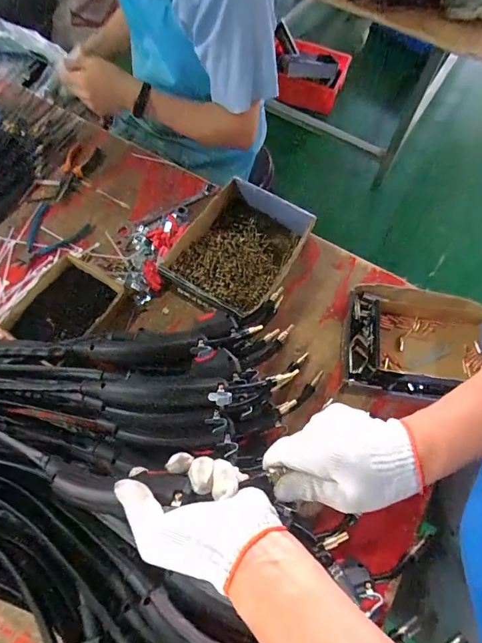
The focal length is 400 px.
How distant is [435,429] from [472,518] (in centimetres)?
24.4

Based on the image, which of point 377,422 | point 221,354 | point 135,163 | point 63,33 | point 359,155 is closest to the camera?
point 377,422

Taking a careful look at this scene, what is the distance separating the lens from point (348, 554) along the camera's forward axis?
0.56 metres

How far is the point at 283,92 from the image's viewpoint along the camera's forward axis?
224.7 cm

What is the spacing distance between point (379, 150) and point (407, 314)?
54.99 inches

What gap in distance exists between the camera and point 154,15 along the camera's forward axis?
0.75m

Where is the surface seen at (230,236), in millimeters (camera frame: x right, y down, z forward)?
(-20, -166, 767)

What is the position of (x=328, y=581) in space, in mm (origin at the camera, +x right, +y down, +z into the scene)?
(67, 199, 308)

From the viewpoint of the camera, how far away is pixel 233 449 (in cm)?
54.1

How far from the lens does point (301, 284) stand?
748 millimetres

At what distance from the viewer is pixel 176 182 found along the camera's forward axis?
0.85m

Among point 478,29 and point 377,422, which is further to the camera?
point 478,29

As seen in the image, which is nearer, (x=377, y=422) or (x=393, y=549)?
(x=377, y=422)

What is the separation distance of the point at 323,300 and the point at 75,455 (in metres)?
0.47

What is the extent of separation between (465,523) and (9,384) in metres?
0.66

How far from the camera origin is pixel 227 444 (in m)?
0.54

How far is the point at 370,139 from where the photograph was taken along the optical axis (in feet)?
8.32

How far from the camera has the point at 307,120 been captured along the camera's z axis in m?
1.81

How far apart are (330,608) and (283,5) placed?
246.0 centimetres

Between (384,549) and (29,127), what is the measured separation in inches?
40.02

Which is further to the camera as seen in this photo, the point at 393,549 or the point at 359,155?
the point at 359,155

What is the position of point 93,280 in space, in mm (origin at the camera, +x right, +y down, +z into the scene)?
(-272, -77, 742)

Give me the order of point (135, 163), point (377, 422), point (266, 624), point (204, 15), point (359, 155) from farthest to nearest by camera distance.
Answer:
point (359, 155), point (135, 163), point (204, 15), point (377, 422), point (266, 624)
